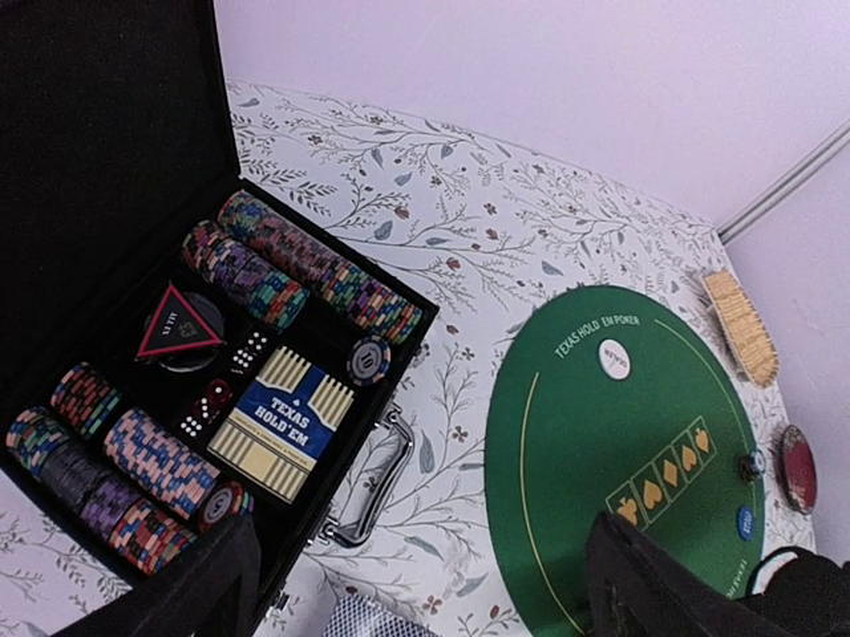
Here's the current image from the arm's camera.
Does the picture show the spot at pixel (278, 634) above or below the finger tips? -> The spot at pixel (278, 634) appears below the finger tips in the picture.
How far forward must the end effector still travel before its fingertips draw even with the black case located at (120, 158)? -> 19.8 centimeters ahead.
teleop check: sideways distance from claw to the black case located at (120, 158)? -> 19.9 centimeters left to line up with the black case located at (120, 158).
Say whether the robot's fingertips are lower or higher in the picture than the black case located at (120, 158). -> The robot's fingertips are lower in the picture.
